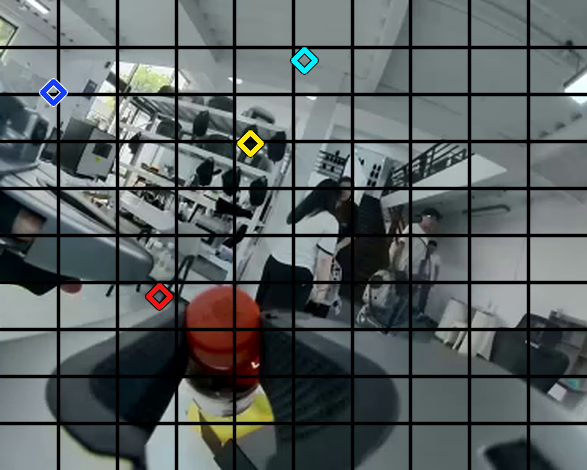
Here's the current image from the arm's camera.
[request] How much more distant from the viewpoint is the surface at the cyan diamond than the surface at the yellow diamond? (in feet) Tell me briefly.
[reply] Approximately 1.3 ft.
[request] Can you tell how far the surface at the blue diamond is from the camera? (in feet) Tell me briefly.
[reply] 8.8 ft from the camera.
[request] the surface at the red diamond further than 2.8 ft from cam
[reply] yes
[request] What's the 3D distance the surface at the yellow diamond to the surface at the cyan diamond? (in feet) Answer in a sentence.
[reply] It comes to 4.4 ft.
